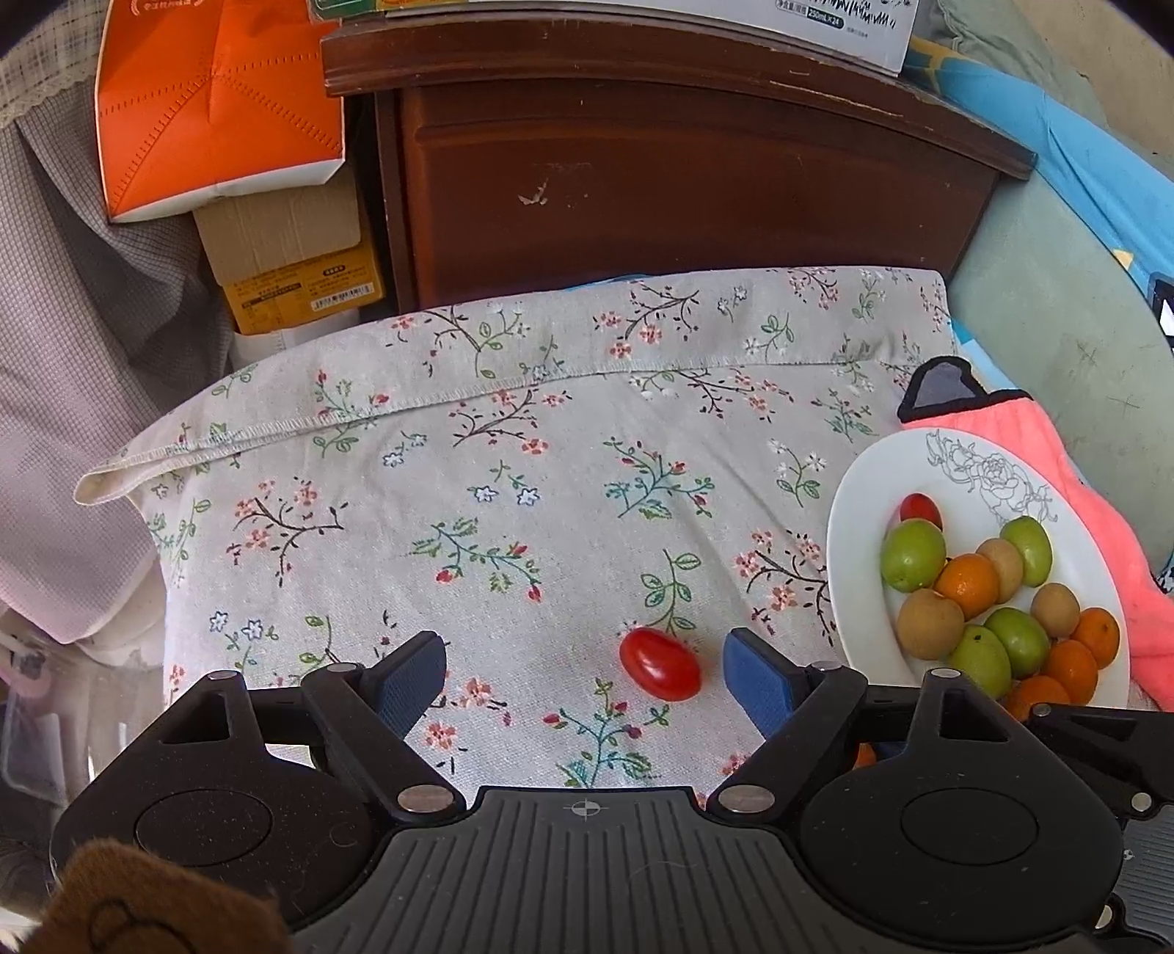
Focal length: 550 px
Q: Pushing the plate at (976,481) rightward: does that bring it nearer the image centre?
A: No
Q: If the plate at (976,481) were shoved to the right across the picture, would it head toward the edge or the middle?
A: The edge
